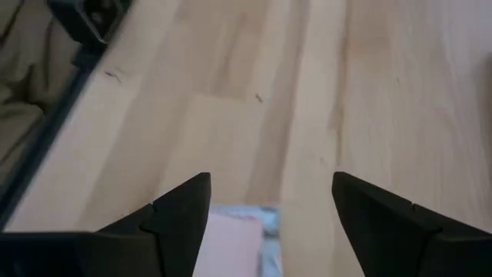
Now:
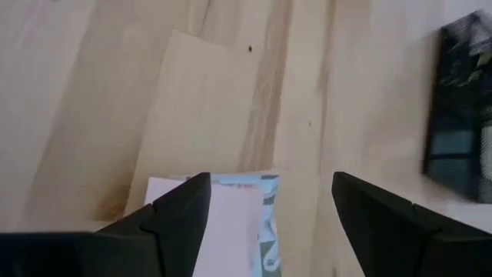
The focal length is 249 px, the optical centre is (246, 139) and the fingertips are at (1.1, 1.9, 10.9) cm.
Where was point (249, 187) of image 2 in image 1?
[248, 218]
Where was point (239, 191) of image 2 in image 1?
[237, 222]
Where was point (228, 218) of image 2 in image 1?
[225, 246]
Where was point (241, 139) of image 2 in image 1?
[247, 177]
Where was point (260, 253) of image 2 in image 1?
out of view
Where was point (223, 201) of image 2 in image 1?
[220, 230]
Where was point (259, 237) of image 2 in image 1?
[259, 270]
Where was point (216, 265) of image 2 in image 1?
out of view
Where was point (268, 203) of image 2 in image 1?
[272, 239]
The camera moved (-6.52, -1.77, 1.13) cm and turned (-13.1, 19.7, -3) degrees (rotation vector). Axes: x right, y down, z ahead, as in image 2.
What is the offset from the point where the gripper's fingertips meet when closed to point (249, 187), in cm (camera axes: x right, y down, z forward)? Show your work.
Match in image 1: (248, 218)
Lens distortion: small
With the camera's turn undone = (248, 218) rotated by (13.1, -19.7, 3) degrees = (158, 159)
Parallax in x = 158 - 249 = -91 px
Pixels from centre = 158 - 246 = -88 px
Depth = (focal length × move right - pixels from centre × move ahead) / parallax = (249 × (-6.52) - (-88) × 1.13) / (-91) = (-1623.48 - (-99.44)) / (-91) = -1524.04 / (-91) = 16.7 cm
Right of the camera = (x - centre x) × depth / focal length = (249 - 246) × 16.7 / 249 = 0.2 cm
Down from the camera = (y - centre y) × depth / focal length = (187 - 139) × 16.7 / 249 = 3.2 cm
Offset = (right, down, depth) - fingertips = (0.2, 3.2, 16.7) - (1.1, 1.9, 10.9) = (-0.9, 1.3, 5.8) cm
Would closing now pinch that exact spot? no
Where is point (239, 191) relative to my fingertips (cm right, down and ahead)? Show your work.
Match in image 1: (237, 222)
Lens distortion: small
With the camera's turn undone = (237, 222) rotated by (13.1, -19.7, 3) degrees = (146, 163)
Parallax in x = 146 - 239 = -93 px
Pixels from centre = 146 - 246 = -100 px
Depth = (focal length × move right - pixels from centre × move ahead) / parallax = (249 × (-6.52) - (-100) × 1.13) / (-93) = (-1623.48 - (-113)) / (-93) = -1510.48 / (-93) = 16.2 cm
Right of the camera = (x - centre x) × depth / focal length = (239 - 246) × 16.2 / 249 = -0.5 cm
Down from the camera = (y - centre y) × depth / focal length = (191 - 139) × 16.2 / 249 = 3.4 cm
Offset = (right, down, depth) - fingertips = (-0.5, 3.4, 16.2) - (1.1, 1.9, 10.9) = (-1.6, 1.5, 5.3) cm
Would closing now pinch that exact spot? no
